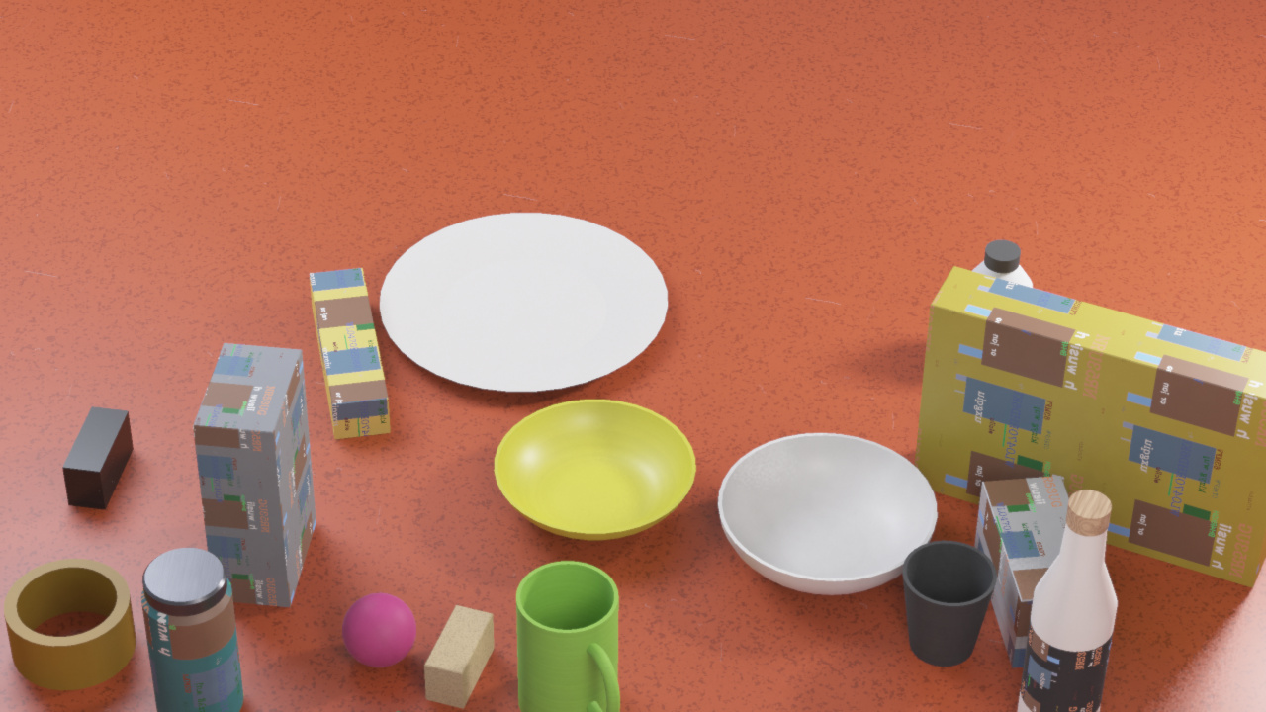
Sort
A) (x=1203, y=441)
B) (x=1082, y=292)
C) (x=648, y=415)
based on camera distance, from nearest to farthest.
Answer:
(x=1203, y=441)
(x=648, y=415)
(x=1082, y=292)

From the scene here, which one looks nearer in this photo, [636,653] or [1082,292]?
[636,653]

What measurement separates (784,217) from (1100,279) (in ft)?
0.972

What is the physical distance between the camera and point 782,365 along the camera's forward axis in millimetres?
2453

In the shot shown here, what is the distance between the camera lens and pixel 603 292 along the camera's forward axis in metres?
2.523

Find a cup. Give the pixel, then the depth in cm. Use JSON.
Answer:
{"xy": [947, 599], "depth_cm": 219.7}

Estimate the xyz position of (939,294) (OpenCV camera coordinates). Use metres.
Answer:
(0.241, -0.049, 2.222)

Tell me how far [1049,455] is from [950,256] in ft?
1.210

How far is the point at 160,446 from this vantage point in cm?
236.3

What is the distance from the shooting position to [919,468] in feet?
7.610

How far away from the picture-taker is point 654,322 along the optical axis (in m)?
2.472

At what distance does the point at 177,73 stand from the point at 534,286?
1.638 feet

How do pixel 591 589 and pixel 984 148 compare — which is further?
pixel 984 148

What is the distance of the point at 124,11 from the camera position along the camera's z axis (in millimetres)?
2880

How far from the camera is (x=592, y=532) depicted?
2231 millimetres

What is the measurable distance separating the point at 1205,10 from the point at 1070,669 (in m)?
1.077

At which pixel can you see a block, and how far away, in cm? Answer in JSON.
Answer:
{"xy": [98, 458], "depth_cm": 228.7}

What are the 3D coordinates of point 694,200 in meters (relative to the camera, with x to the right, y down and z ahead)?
(0.058, -0.146, 2.639)

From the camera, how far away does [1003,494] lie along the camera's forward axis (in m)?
2.218
